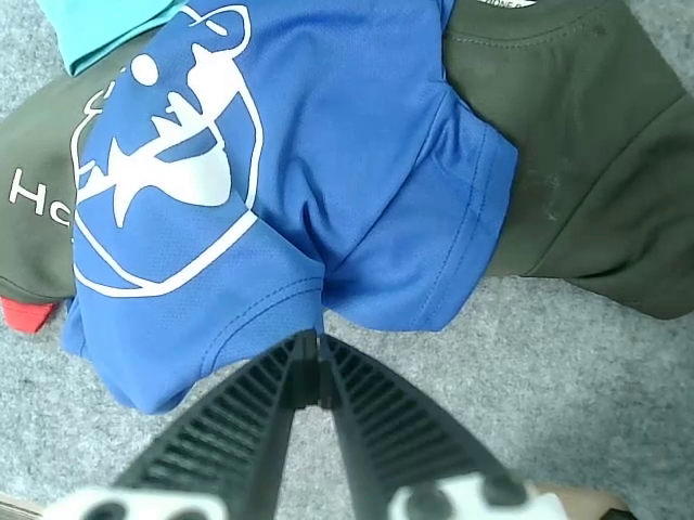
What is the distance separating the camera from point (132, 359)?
20.2 cm

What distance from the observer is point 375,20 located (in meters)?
0.214

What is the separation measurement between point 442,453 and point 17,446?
33.2 centimetres

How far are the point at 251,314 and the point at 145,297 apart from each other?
4.4 centimetres

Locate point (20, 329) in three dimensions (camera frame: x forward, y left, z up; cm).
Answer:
(29.3, 19.4, -4.1)

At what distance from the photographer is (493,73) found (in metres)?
0.227

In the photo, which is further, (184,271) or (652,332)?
(652,332)

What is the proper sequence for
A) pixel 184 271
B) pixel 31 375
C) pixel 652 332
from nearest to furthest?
pixel 184 271 < pixel 652 332 < pixel 31 375

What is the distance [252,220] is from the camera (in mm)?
204

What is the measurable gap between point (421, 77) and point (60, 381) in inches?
10.86

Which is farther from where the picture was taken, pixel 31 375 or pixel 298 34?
pixel 31 375

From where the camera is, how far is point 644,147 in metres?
0.222

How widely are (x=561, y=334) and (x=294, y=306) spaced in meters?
0.135

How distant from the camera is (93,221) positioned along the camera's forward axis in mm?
204

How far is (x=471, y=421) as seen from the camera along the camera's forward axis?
252 mm

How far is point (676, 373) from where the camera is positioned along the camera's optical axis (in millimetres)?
232

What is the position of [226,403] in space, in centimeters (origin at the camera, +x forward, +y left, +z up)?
(10.1, 2.5, -2.9)

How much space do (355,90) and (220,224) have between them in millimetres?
84

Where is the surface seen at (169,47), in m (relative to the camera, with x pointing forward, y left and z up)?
(0.208, 0.074, 0.091)

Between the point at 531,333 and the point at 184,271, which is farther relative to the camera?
the point at 531,333

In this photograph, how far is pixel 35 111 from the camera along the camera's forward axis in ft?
0.775

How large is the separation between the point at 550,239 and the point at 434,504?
0.181 metres

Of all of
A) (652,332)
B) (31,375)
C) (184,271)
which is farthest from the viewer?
(31,375)
